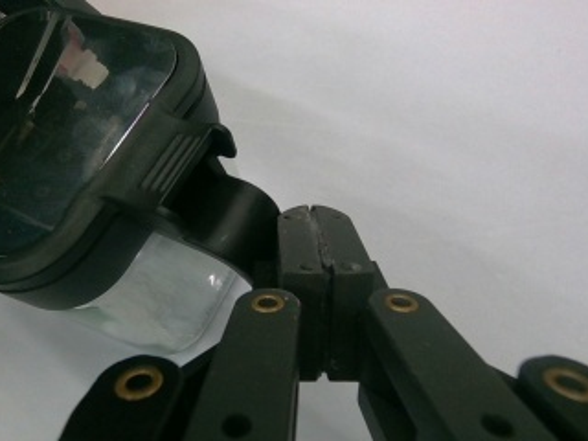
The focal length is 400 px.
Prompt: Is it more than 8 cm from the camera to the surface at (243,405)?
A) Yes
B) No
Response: B

